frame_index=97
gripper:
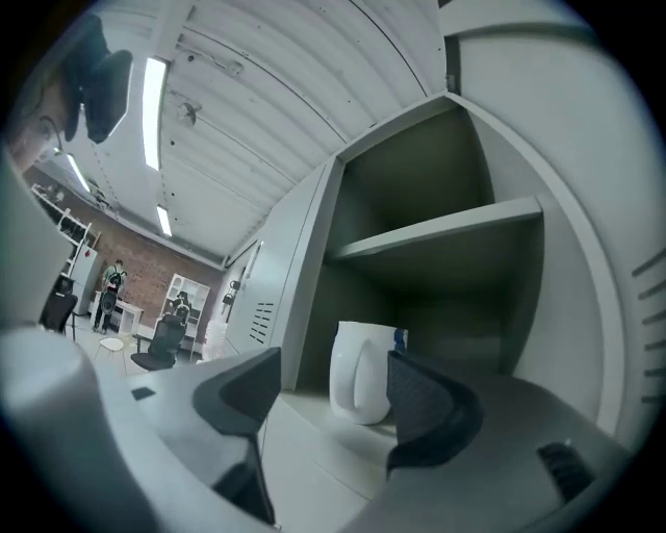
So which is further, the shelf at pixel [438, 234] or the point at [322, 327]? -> point at [322, 327]
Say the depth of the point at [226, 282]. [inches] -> 141.3
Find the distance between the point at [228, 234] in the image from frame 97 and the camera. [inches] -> 112.8
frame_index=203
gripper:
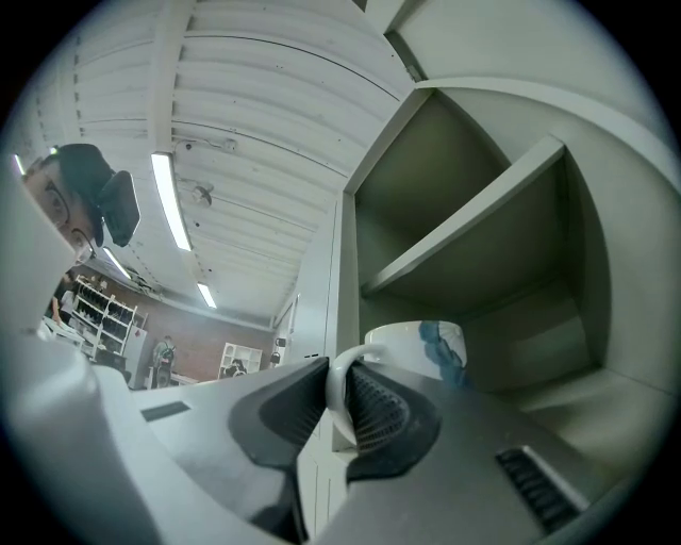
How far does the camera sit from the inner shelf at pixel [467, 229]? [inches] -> 4.7
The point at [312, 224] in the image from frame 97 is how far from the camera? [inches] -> 9.0
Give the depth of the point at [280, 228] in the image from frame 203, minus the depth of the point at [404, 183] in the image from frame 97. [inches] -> 57.4
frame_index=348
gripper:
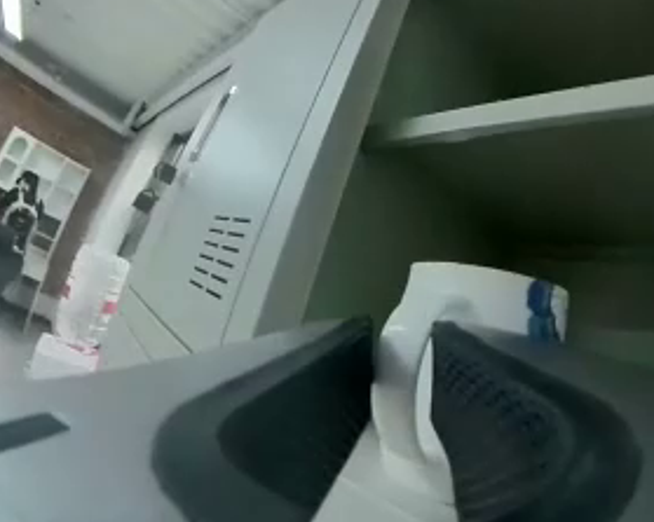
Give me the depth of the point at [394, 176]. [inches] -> 10.8
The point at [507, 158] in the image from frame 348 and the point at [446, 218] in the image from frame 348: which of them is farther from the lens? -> point at [446, 218] in the image from frame 348
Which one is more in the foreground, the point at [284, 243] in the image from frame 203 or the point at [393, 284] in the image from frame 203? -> point at [393, 284] in the image from frame 203
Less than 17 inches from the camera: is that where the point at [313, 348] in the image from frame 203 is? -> yes
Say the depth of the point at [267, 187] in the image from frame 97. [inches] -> 66.6
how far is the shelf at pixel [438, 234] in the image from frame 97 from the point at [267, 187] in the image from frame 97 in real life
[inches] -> 79.9
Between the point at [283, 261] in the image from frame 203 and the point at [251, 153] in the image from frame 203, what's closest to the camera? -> point at [251, 153] in the image from frame 203
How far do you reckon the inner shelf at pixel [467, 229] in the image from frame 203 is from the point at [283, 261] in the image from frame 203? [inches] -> 93.5
